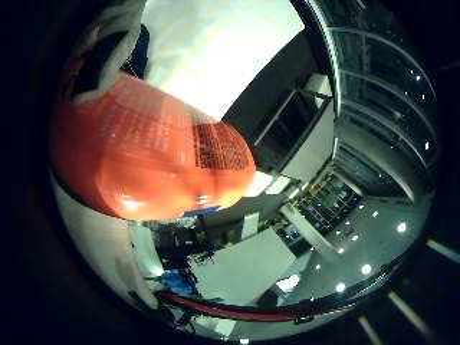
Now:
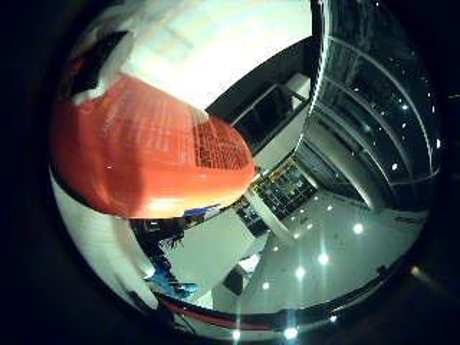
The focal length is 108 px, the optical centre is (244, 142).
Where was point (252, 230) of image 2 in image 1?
[292, 249]
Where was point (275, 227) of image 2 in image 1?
[318, 244]
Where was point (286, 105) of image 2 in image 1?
[311, 109]
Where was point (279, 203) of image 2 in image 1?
[323, 218]
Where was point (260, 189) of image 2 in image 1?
[301, 205]
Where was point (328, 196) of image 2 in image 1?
[373, 201]
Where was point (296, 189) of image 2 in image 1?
[340, 200]
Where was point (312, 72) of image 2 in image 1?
[327, 68]
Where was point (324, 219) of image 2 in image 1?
[369, 226]
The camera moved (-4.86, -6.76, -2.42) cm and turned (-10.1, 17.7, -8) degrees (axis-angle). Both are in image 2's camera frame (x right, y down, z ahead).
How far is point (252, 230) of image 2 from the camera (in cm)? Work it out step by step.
In image 1: (292, 249)
Lens distortion: too large to triangulate
Depth by eye ≈ 381.1 cm
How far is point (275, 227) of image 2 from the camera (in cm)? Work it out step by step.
In image 1: (318, 244)
Lens distortion: too large to triangulate
Depth by eye ≈ 246.9 cm
